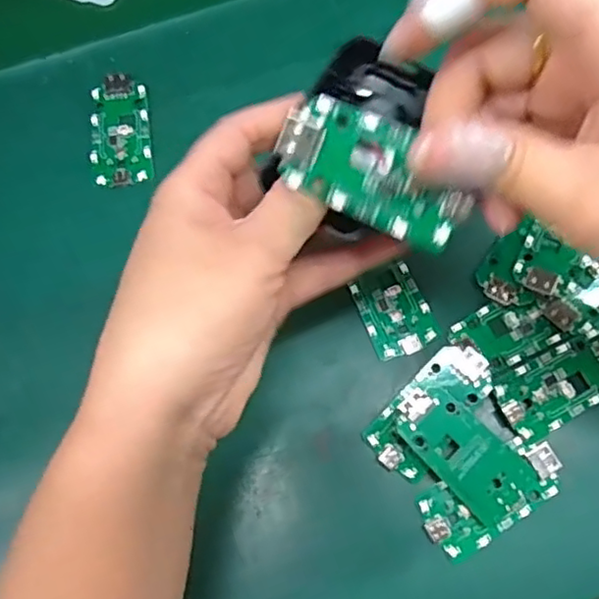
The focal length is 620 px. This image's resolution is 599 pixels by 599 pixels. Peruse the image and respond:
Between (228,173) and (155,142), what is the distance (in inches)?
5.10

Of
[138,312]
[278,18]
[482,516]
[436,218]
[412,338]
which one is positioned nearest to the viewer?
[138,312]

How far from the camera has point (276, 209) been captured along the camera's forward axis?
19.5 centimetres

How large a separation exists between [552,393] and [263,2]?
0.858 ft

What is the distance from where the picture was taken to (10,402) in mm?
303

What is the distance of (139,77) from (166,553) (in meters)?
0.25

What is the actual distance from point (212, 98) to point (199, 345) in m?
0.22

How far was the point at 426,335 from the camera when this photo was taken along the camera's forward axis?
0.972ft

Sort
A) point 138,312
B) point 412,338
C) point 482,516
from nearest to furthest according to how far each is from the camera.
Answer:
point 138,312 < point 482,516 < point 412,338

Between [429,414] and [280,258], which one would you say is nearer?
[280,258]

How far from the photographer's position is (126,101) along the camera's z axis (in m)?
0.34

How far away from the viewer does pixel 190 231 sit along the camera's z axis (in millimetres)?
185

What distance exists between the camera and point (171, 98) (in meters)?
0.34

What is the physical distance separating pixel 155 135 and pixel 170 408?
0.20 meters

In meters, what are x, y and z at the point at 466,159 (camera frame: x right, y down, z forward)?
(0.048, -0.040, 0.181)

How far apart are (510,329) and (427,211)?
0.12m

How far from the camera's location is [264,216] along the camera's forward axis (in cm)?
19.2

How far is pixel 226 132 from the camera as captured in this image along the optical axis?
8.91 inches

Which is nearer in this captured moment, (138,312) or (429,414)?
(138,312)

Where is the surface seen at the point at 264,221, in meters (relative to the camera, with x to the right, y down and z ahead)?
(-0.011, -0.024, 0.191)

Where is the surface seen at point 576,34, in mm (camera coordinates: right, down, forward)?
(70, -67, 158)

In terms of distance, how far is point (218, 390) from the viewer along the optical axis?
0.619 feet

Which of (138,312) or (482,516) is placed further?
(482,516)
